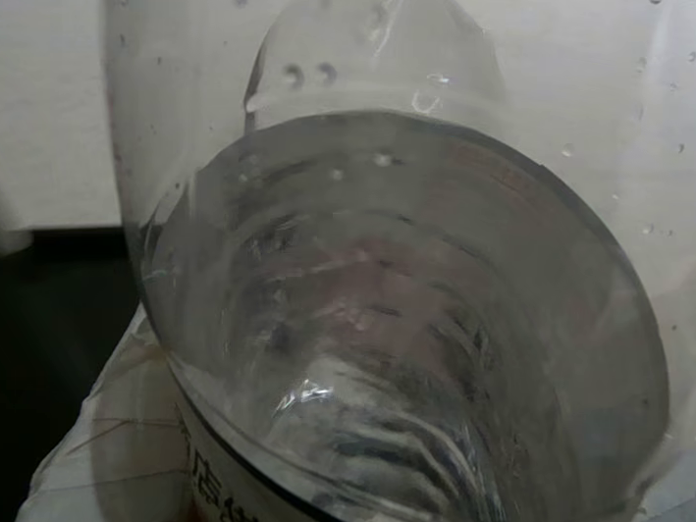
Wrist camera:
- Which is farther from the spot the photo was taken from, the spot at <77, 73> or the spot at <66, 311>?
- the spot at <77, 73>
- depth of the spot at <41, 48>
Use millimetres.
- 328 millimetres
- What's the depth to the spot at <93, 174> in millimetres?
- 283 millimetres
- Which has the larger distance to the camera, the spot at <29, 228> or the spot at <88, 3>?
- the spot at <88, 3>
